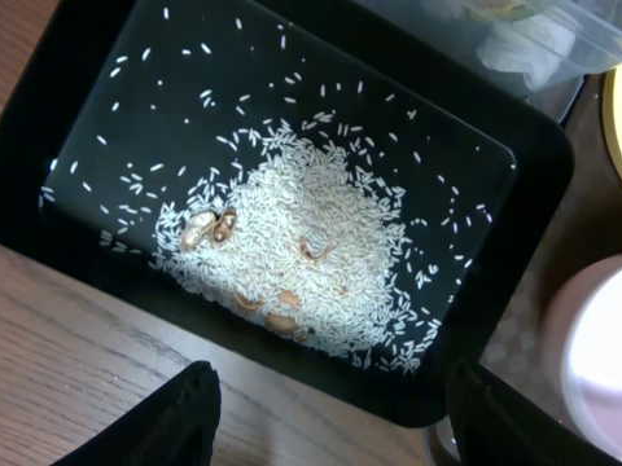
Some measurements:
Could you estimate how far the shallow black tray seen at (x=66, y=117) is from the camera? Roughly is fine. 9 in or so.
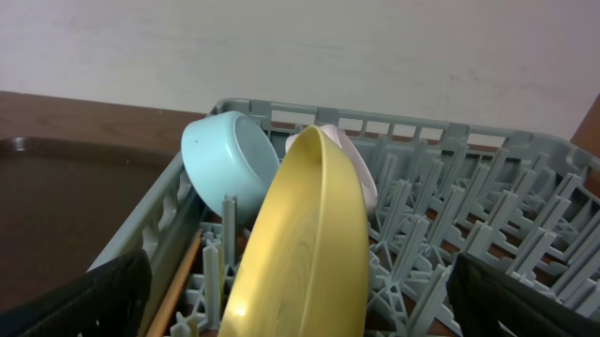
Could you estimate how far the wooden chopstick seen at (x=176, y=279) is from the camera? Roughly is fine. 10 in or so.
